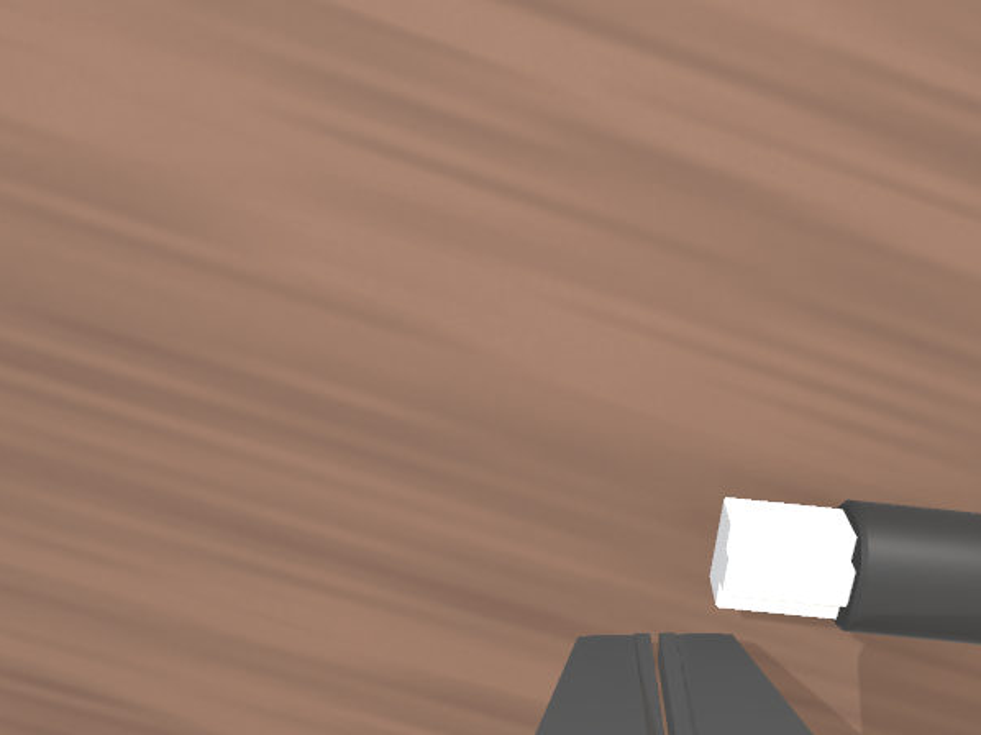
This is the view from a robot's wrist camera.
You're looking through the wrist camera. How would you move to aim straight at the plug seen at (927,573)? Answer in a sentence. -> Move 3.0 cm to the right and 1.4 cm up.
